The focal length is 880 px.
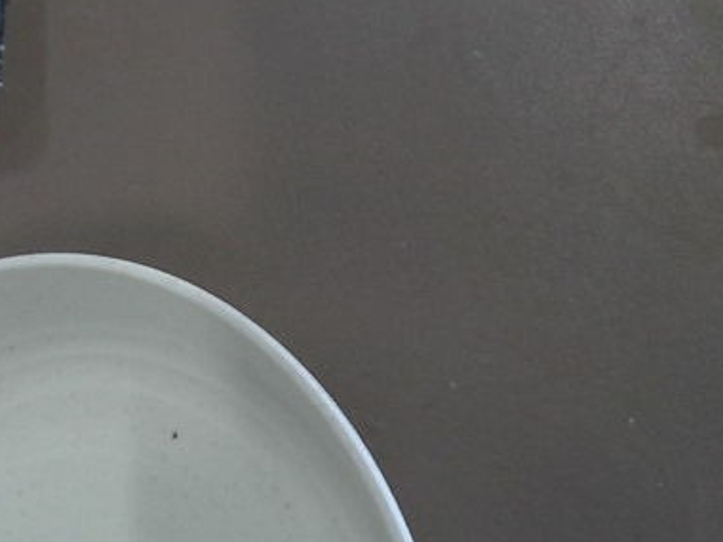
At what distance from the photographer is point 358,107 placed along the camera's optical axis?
0.231 meters

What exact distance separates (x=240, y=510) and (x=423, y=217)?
83 mm

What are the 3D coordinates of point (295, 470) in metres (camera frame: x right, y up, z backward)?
(-0.014, -0.044, -0.193)

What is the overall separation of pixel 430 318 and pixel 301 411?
42 mm

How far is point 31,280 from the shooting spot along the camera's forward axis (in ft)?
0.668

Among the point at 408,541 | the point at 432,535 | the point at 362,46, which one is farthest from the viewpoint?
the point at 362,46

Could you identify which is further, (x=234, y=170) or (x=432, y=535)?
(x=234, y=170)

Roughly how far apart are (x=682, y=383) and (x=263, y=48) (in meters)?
0.139

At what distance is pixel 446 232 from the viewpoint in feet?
0.714

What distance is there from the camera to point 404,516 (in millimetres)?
204

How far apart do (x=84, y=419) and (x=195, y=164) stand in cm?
7.3

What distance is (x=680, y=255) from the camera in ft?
0.668

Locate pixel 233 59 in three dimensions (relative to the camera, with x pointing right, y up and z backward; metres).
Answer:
(-0.035, 0.058, -0.243)

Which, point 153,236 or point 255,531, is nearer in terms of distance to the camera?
point 255,531

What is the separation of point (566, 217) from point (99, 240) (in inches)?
4.86

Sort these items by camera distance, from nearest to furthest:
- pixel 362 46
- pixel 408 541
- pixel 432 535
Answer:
pixel 408 541 < pixel 432 535 < pixel 362 46

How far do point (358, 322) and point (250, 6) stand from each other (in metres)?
0.095

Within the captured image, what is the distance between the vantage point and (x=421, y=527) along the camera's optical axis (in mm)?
202

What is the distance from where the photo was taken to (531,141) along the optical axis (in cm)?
21.8

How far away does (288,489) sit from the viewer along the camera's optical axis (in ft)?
0.634

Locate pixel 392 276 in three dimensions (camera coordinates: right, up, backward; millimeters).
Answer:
(8, -1, -218)

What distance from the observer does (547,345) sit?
0.206 metres

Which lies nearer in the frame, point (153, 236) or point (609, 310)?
point (609, 310)
